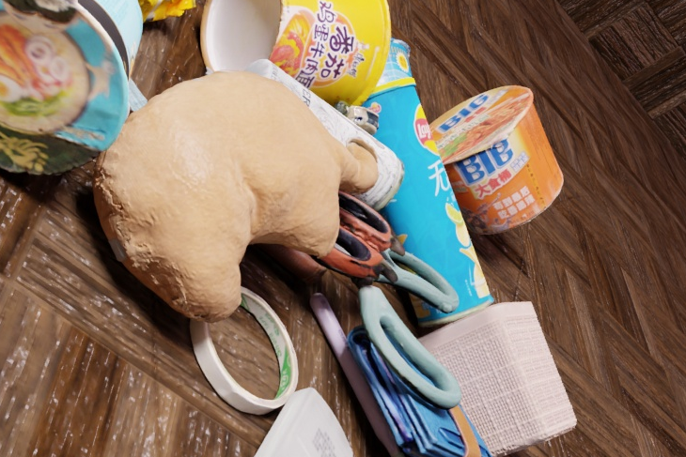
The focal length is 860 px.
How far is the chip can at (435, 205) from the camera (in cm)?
76.2
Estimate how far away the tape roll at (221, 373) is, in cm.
55.1
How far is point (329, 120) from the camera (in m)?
0.638
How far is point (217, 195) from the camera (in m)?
0.512
